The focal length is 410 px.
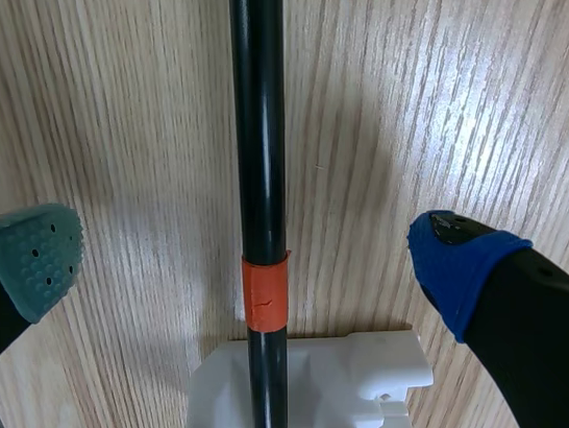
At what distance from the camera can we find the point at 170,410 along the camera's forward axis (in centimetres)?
17.4

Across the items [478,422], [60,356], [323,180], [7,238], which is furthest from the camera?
[478,422]

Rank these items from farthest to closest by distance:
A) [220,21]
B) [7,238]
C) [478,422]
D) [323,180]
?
[478,422] → [323,180] → [220,21] → [7,238]

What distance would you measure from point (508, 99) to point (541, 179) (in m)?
0.031

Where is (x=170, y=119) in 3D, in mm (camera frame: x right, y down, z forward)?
(-33, -27, 116)

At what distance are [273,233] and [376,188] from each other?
0.044m

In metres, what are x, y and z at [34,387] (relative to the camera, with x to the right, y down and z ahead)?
(-0.100, 0.070, 0.161)

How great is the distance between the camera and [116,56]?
108 mm

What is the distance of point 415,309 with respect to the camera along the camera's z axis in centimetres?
15.5

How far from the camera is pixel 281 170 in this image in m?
0.099

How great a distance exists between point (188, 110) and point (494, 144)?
0.302 feet

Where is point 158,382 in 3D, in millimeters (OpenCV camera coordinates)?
(-51, 69, 165)

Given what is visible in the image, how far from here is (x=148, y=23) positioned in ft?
0.341

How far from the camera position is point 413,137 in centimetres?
12.1

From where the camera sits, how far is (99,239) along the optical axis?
13.2cm

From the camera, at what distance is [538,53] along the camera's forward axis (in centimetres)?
11.1

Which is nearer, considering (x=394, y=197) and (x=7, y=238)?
(x=7, y=238)

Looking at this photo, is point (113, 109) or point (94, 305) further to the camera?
point (94, 305)

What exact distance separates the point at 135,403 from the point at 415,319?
12.0cm

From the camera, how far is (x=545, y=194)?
0.434 ft

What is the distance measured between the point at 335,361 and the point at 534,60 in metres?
0.114

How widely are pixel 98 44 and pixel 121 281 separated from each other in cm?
7.7

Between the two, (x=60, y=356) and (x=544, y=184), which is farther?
(x=60, y=356)
